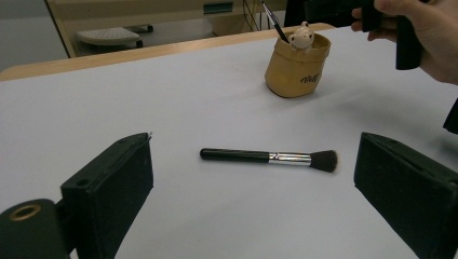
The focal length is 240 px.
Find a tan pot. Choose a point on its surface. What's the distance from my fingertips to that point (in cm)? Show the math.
Where the fingertips would meet: pixel (249, 145), depth ≈ 11.4 cm
Tan pot: pixel (296, 67), depth ≈ 32.2 cm
Forward = object depth − fingertip depth = 32.2 − 11.4 = 20.8 cm
Right of the fingertips ≈ 8.3 cm
Down from the fingertips ≈ -9.3 cm
Total distance = √(forward² + right² + down²) = √(20.8² + 8.3² + (-9.3)²) = 24.2 cm
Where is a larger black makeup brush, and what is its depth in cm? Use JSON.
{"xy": [270, 158], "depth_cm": 25.2}
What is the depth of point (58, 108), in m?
0.302
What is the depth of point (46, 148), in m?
0.250
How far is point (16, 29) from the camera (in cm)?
106.7
